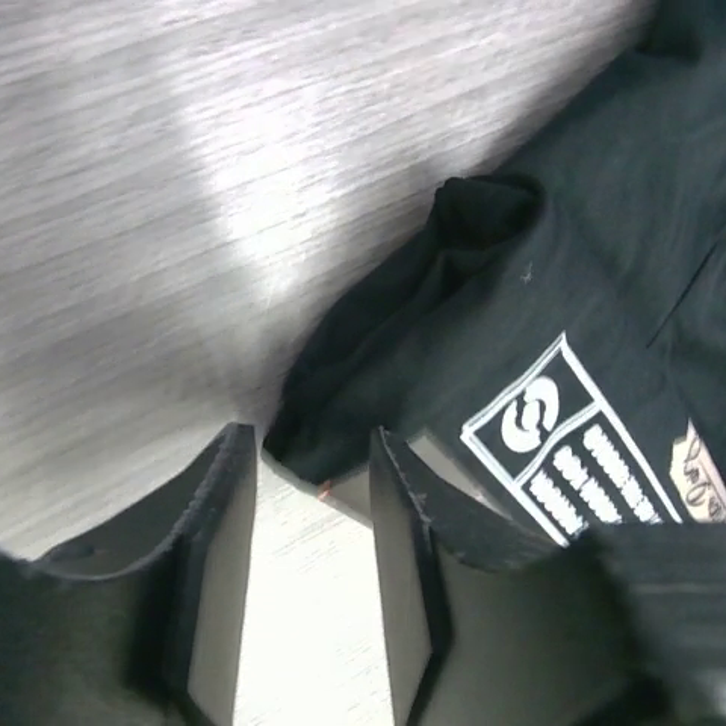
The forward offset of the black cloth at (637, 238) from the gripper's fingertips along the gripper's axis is 0.069 metres.
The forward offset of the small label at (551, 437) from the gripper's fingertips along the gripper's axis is 0.011 metres.
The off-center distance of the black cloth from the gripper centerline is 0.103 metres to the right.
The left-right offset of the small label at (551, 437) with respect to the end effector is 0.068 metres to the right.
